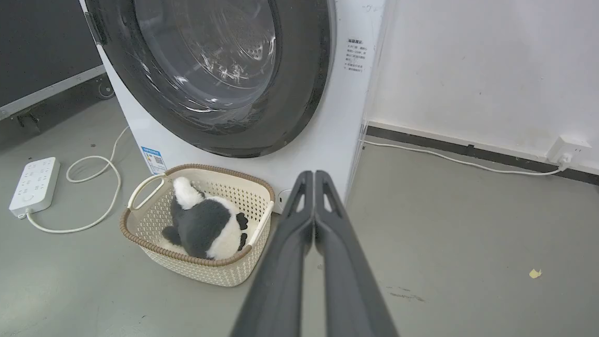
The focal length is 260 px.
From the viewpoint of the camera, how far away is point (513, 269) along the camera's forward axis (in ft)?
2.016

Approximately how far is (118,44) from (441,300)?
87.4 centimetres

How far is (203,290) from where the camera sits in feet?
1.879

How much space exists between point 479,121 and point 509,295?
56.6cm

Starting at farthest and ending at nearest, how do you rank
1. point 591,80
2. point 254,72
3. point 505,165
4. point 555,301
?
point 505,165 > point 591,80 > point 555,301 > point 254,72

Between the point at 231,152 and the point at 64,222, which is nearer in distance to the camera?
the point at 231,152

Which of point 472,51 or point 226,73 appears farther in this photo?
point 472,51

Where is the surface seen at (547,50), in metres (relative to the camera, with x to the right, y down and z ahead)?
(0.715, -0.341, 0.677)

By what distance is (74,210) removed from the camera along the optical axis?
0.736 meters

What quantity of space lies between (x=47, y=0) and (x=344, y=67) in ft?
3.926

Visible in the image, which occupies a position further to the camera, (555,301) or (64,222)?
(64,222)

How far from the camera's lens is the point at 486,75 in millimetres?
770

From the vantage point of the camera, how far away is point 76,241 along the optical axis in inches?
26.02

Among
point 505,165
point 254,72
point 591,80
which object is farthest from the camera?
point 505,165

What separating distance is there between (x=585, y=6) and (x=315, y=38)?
809mm

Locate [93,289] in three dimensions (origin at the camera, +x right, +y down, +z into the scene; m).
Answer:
(-0.458, 0.271, 0.569)

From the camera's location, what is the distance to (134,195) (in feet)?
1.851

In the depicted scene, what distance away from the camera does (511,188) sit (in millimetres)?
827

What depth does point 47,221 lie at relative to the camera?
70.6 cm

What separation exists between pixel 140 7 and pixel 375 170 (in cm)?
77.5

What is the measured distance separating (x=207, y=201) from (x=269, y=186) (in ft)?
0.485

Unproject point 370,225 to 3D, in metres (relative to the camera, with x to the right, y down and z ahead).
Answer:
(0.202, 0.161, 0.719)

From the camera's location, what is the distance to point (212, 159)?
651 millimetres
